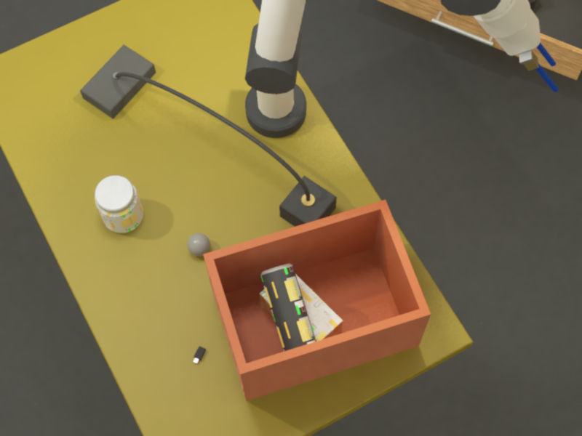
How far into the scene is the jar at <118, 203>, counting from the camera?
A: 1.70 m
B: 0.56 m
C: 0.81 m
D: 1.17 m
A: 1.70 m

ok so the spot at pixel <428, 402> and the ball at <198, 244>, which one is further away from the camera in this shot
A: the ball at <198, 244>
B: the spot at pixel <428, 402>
B: the spot at pixel <428, 402>

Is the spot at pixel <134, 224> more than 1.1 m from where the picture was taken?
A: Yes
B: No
A: Yes

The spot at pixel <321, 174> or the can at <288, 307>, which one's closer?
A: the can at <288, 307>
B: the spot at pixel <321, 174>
A: the can at <288, 307>

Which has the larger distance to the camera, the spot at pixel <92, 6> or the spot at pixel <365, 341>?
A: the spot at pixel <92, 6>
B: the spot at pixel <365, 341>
A: the spot at pixel <92, 6>

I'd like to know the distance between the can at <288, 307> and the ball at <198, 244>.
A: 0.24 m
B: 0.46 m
A: 0.24 m

